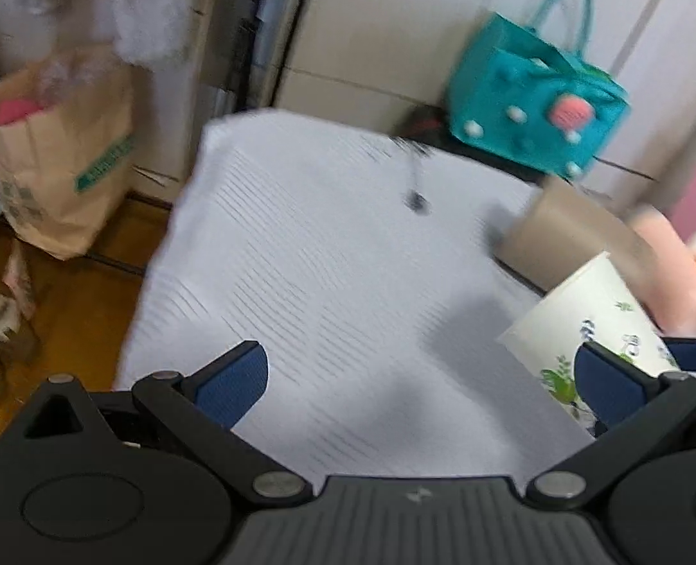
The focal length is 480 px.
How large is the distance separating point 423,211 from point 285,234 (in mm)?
117

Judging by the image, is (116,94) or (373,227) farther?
(116,94)

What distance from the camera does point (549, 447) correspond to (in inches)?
9.77

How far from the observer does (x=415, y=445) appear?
0.229 metres

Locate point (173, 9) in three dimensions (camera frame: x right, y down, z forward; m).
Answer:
(-0.343, -0.488, 0.740)

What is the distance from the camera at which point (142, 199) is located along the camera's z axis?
118.4 centimetres

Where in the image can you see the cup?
(592, 335)

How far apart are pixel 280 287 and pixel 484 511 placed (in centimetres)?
22.4

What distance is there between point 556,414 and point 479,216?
17.7 cm

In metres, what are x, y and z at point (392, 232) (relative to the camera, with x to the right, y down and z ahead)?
(0.031, -0.035, 0.333)

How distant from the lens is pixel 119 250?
107.8 centimetres

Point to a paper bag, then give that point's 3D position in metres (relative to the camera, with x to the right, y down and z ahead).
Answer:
(56,158), at (-0.526, -0.201, 0.716)

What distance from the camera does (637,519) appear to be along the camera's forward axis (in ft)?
0.157

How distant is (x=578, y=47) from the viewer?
0.799 metres

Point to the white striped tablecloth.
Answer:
[314,275]

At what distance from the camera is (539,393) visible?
0.274m

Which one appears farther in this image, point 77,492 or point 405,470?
point 405,470

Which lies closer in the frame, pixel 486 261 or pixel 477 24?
pixel 486 261

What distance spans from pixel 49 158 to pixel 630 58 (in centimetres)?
120.5

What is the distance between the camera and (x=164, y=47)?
2.604 ft
